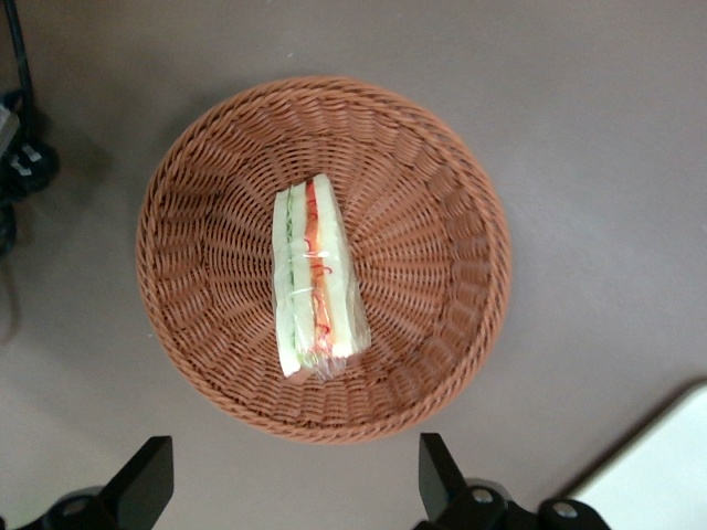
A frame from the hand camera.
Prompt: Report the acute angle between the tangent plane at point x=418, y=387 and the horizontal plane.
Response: approx. 55 degrees

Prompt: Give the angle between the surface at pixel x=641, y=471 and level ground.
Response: approx. 5 degrees

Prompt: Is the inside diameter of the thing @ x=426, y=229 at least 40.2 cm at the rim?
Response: no

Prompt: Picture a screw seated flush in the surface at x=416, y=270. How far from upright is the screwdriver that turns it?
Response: approx. 9 degrees

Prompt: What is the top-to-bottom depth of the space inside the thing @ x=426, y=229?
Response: approx. 4.3 cm

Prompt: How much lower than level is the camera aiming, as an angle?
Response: approx. 77 degrees

